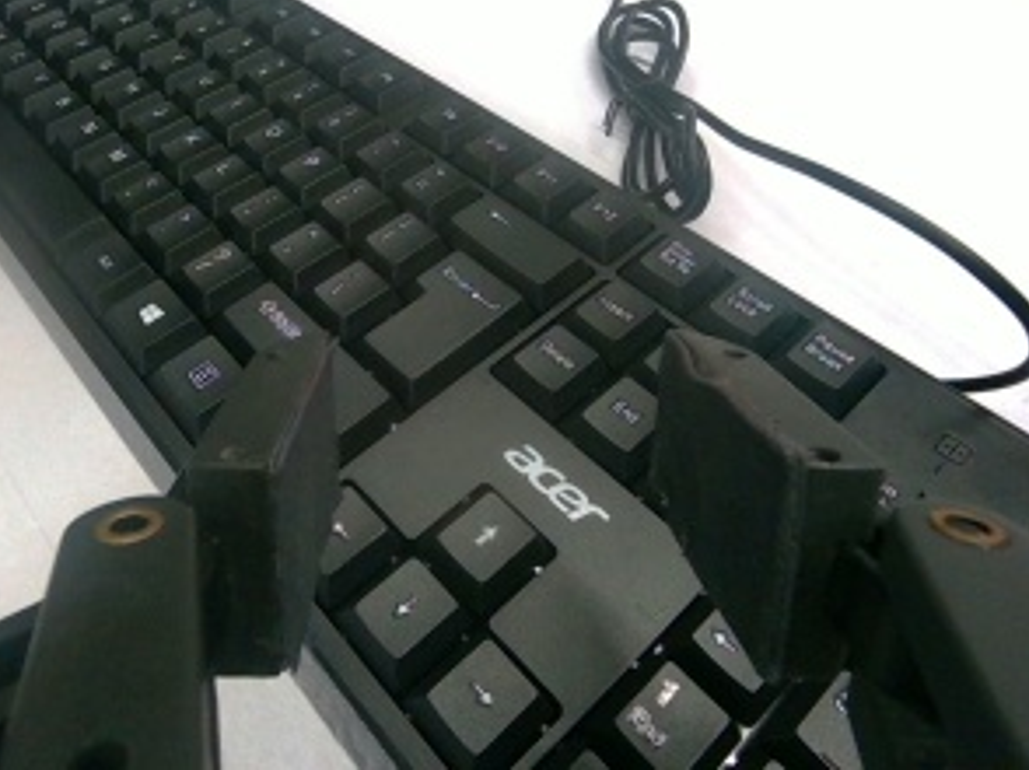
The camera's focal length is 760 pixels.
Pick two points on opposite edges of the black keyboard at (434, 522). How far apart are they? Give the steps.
Real span: about 13.2 cm
Opposite edges: (322, 706), (632, 198)
Span in pixels = sqrt((632 - 322)^2 + (706 - 198)^2) = 595 px
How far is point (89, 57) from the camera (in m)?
0.247
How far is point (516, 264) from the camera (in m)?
0.176
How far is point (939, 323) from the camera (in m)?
0.191
